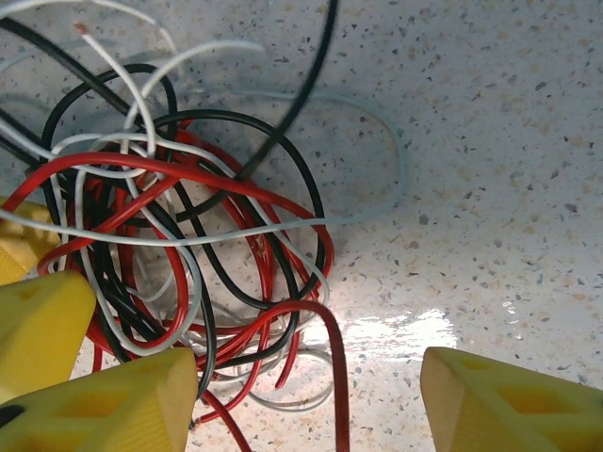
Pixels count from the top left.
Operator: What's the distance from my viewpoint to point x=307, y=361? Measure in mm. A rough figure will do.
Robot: Approx. 158 millimetres.
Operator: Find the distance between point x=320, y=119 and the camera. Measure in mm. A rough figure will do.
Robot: Approx. 140 millimetres.
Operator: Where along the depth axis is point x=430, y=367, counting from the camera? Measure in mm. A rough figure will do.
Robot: Approx. 87 millimetres.
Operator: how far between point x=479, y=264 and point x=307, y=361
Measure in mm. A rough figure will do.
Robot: Approx. 80 millimetres.
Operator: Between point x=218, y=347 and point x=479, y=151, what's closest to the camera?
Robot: Point x=479, y=151.
